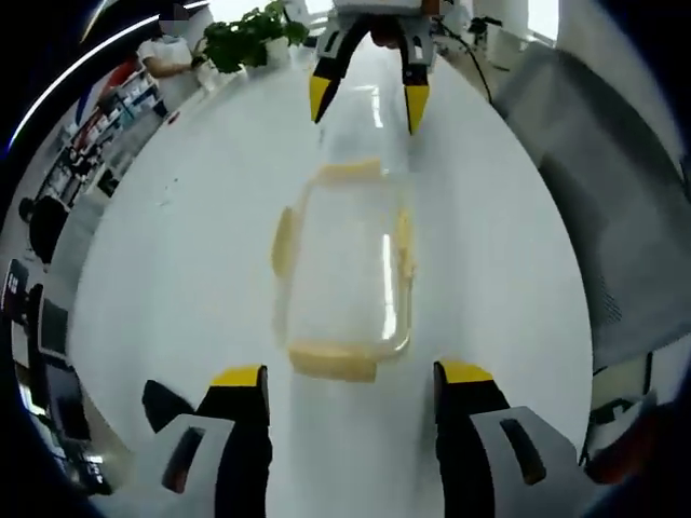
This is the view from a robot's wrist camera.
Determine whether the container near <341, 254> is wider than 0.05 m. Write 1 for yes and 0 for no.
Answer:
1
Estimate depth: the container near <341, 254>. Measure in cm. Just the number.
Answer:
19.9
